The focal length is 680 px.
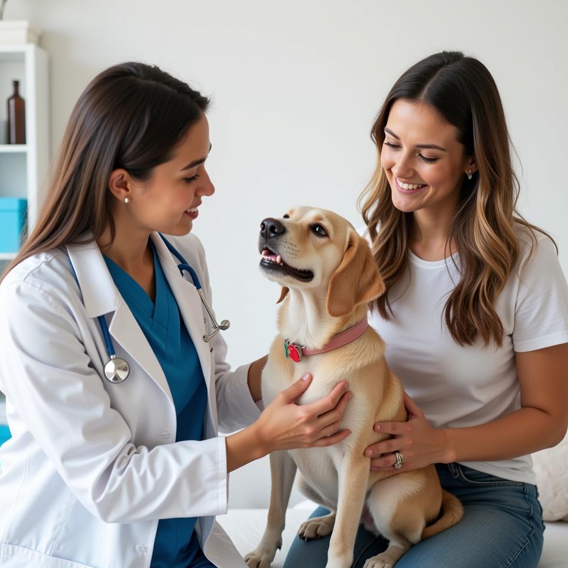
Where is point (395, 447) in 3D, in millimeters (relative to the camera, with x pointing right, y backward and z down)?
(245, -1513, 361)

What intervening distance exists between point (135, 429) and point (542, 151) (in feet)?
7.72

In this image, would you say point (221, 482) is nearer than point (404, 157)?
Yes

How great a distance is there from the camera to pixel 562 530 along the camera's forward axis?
212 cm

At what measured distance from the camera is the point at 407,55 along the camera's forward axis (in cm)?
304

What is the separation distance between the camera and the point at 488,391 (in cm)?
171

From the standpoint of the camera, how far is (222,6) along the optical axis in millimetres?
3124

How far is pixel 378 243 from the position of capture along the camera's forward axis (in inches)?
72.2

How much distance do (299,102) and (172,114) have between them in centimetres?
186

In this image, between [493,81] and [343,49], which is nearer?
[493,81]

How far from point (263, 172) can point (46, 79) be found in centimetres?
112

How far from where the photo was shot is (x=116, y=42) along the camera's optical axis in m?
3.20

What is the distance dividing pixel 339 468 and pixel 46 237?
0.79 m

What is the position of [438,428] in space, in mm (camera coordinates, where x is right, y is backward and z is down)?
(380, -1692, 355)

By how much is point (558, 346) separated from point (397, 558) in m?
0.63

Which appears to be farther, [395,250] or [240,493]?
[240,493]

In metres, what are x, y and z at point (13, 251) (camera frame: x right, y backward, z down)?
(-1.21, -3.04, -0.15)

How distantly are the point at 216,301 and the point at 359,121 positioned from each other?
1079 mm

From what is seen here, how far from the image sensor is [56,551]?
1306 mm

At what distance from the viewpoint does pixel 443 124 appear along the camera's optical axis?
1.63m

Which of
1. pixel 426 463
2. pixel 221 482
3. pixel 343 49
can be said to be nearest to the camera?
pixel 221 482

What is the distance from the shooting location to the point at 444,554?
1.49 meters

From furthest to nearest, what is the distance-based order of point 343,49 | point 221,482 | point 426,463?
point 343,49, point 426,463, point 221,482
